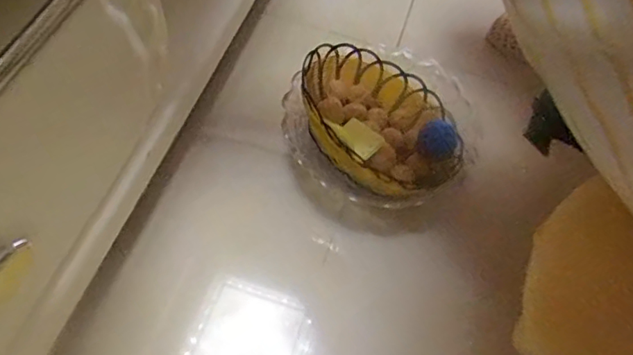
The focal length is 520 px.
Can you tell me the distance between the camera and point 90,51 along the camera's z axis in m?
0.422

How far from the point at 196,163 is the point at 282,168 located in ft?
0.361

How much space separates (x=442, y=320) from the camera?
57.2cm

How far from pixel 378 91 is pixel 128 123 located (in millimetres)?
317

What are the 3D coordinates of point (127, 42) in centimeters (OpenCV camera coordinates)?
(-16.9, -12.1, 46.6)

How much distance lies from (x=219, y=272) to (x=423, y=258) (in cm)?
23.6

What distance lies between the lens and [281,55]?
762mm

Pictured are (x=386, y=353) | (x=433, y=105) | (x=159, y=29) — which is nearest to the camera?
(x=159, y=29)

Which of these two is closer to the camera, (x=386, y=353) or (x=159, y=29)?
(x=159, y=29)

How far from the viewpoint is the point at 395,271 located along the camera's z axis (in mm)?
605

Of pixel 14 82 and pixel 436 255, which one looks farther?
pixel 436 255

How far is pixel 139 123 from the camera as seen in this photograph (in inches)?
20.79

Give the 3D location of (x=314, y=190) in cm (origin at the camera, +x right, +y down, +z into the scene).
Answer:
(-0.3, 1.6, 64.8)

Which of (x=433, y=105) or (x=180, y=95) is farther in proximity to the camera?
(x=433, y=105)

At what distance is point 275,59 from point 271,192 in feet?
0.725

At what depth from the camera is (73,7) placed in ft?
1.244

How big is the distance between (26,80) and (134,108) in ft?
0.514

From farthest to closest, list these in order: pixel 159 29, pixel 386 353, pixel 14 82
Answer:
pixel 386 353 → pixel 159 29 → pixel 14 82

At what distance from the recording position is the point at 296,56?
0.760 meters

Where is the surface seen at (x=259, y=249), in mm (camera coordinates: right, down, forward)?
(-67, 86, 615)

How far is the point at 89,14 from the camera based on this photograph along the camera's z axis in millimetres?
401

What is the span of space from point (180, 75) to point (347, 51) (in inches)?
8.48

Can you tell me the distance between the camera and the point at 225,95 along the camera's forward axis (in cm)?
72.1
